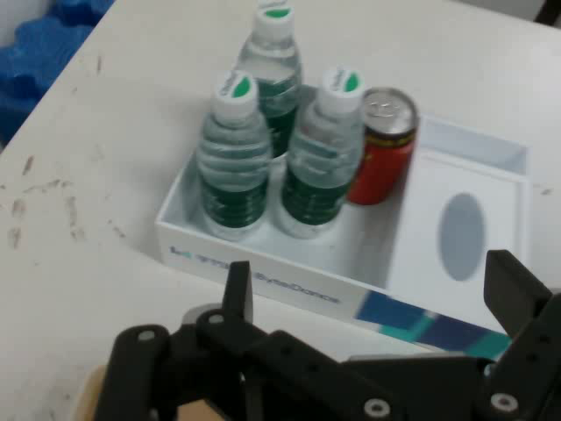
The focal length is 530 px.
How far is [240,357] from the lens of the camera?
11.9 cm

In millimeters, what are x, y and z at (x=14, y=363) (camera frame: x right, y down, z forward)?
(-216, 125, 433)

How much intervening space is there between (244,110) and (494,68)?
0.45 metres

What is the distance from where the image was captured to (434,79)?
25.81 inches

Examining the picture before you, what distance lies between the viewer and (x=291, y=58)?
16.89 inches

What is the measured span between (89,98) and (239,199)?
0.843ft

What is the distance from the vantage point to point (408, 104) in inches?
18.25

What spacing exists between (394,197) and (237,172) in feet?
0.59

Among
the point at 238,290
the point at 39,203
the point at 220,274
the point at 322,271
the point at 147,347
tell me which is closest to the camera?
the point at 147,347

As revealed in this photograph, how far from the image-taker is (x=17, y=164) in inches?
20.91

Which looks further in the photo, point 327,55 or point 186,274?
point 327,55

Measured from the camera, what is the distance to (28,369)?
43.2cm

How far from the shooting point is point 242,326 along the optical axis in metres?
0.13

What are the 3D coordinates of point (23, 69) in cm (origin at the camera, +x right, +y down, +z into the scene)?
(-31.7, -17.3, 65.9)

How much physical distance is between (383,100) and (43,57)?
17.73 inches

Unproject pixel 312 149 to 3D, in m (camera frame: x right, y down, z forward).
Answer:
(0.024, -0.046, 0.404)

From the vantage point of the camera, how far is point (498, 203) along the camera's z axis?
1.559 feet

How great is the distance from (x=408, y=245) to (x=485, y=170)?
116 mm

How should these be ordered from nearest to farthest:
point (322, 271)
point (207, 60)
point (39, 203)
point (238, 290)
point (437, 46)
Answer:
1. point (238, 290)
2. point (322, 271)
3. point (39, 203)
4. point (207, 60)
5. point (437, 46)

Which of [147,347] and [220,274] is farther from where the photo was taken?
[220,274]

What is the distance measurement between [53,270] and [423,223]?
32.9 centimetres

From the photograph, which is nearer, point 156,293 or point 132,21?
point 156,293

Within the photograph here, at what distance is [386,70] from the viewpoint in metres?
0.66
